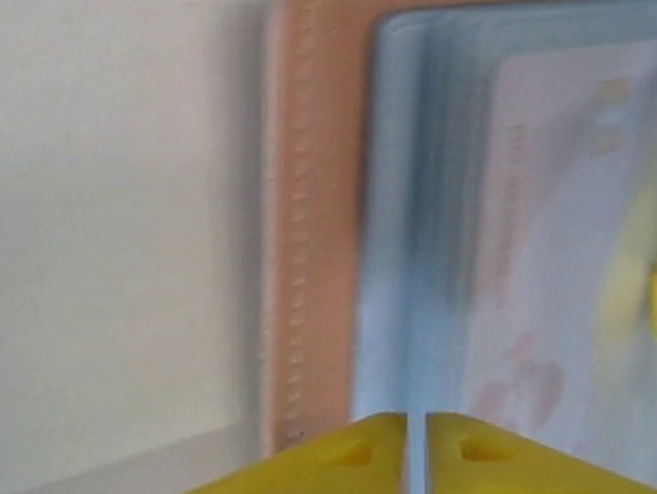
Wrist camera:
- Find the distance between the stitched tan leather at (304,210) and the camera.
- approx. 9.7 cm
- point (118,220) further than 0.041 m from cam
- yes
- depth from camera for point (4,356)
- approx. 8.8 cm
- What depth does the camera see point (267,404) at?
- approx. 10.5 cm
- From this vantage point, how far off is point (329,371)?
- approx. 10.7 cm
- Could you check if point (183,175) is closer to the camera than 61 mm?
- no
